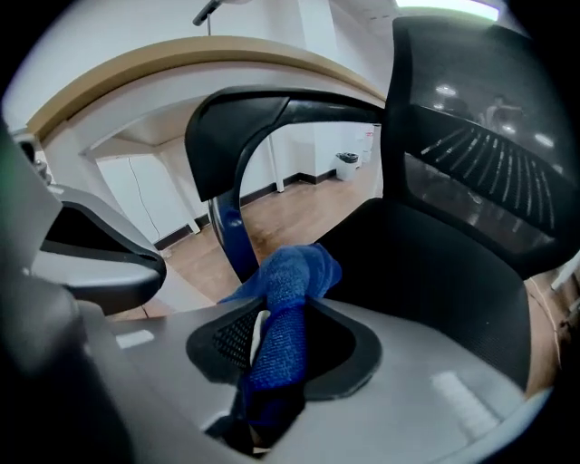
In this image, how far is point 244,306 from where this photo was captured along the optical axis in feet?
0.282

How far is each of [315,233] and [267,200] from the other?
648 millimetres

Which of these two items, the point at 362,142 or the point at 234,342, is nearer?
the point at 234,342

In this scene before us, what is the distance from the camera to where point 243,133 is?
0.090 metres

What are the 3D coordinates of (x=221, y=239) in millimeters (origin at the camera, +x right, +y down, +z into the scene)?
(-64, 9, 126)

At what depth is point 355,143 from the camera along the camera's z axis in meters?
1.597

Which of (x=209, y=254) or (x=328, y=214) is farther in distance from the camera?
(x=328, y=214)

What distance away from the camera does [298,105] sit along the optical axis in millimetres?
103

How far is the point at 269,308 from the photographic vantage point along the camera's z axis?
9.1 centimetres

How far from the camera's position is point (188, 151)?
0.076 meters

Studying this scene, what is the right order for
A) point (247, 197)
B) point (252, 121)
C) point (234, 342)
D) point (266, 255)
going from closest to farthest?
point (234, 342)
point (252, 121)
point (266, 255)
point (247, 197)

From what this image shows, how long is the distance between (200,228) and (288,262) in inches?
49.63

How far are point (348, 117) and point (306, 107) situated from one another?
0.086 m

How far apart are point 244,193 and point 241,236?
125.3 centimetres

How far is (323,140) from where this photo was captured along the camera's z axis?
1258 millimetres

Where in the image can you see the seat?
(435,272)

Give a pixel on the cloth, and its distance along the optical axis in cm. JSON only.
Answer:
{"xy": [291, 272], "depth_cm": 10.8}

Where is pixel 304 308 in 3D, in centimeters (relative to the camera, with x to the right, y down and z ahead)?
(1.2, 5.7, 9.1)

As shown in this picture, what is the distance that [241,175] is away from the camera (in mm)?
108
